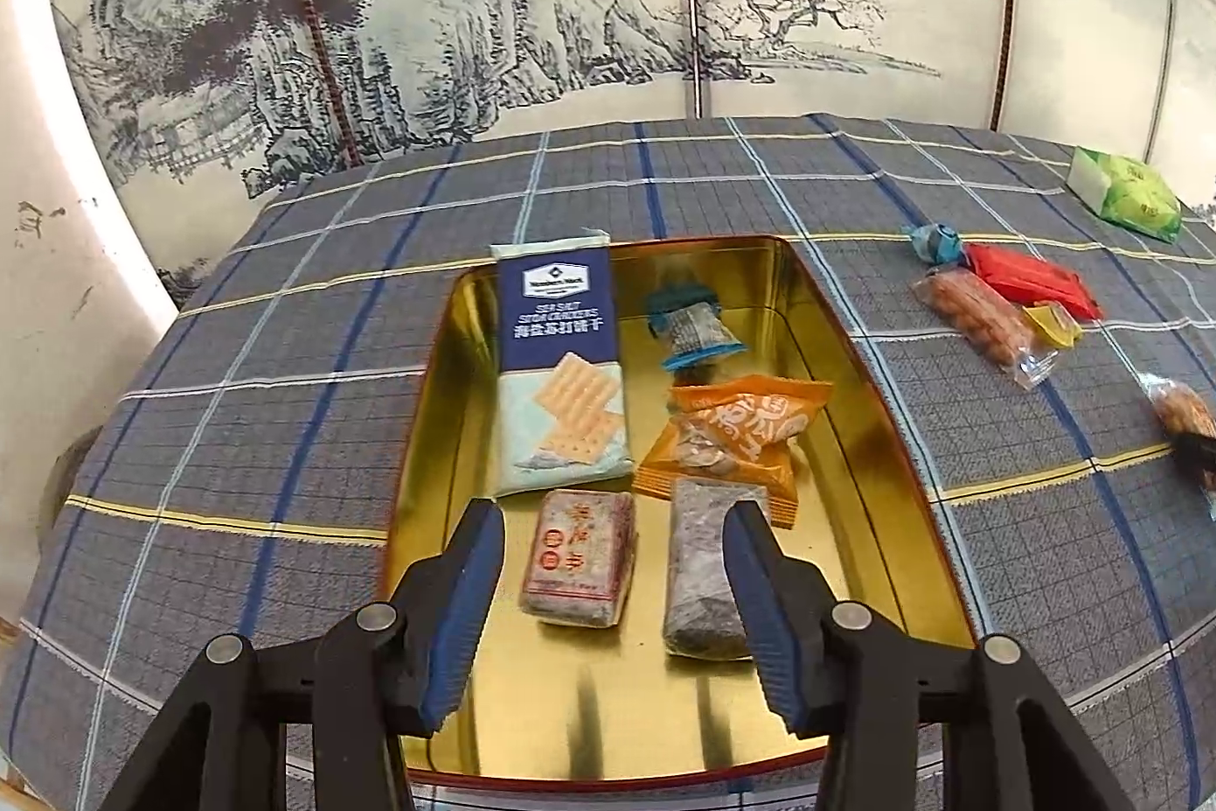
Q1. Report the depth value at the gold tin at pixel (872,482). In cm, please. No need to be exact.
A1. about 19 centimetres

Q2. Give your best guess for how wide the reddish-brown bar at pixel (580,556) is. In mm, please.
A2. about 35 millimetres

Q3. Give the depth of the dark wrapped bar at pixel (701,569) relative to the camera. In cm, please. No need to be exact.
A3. about 17 centimetres

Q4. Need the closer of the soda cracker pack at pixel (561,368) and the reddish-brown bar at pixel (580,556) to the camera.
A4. the reddish-brown bar

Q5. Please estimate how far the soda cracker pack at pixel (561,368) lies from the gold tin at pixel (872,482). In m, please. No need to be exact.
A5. about 0.14 metres

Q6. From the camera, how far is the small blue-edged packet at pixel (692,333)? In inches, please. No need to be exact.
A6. about 10 inches

